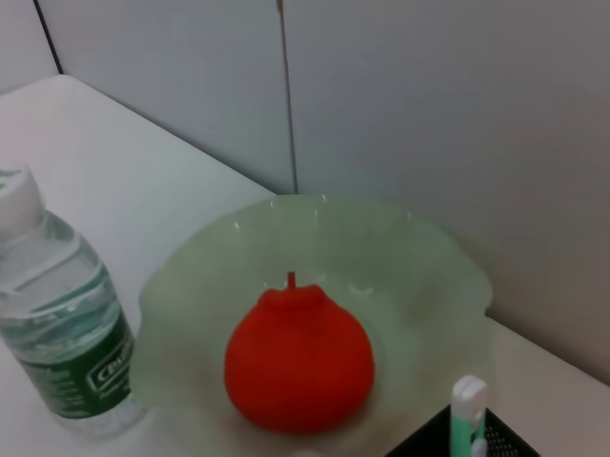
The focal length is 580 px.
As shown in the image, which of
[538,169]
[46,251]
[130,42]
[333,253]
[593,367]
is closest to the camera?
[46,251]

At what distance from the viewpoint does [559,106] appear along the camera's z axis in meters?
0.30

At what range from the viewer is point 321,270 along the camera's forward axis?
1.428 feet

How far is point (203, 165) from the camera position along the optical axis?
57.0 cm

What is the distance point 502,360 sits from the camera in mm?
384

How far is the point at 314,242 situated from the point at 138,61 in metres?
0.30

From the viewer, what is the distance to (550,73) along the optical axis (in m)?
0.29

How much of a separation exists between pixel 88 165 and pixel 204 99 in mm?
140

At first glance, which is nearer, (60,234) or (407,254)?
(60,234)

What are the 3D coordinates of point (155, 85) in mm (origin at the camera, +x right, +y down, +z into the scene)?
(-160, -149, 599)

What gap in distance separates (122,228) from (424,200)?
26.4 cm

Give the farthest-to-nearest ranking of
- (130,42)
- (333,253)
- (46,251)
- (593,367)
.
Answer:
(130,42), (333,253), (593,367), (46,251)

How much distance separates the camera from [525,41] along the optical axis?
0.954 ft

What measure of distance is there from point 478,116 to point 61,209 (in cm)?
38.0

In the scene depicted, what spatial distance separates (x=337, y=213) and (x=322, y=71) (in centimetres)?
10.3

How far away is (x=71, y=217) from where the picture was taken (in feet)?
1.71

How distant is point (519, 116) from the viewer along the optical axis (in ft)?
1.04

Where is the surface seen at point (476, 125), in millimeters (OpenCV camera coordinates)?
(97, -61, 340)

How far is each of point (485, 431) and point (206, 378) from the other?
187 millimetres

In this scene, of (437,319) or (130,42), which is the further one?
(130,42)

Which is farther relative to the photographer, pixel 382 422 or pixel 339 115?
pixel 339 115

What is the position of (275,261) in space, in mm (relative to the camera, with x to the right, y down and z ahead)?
(-26, 23, 428)

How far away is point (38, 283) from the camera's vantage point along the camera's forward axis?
10.91 inches
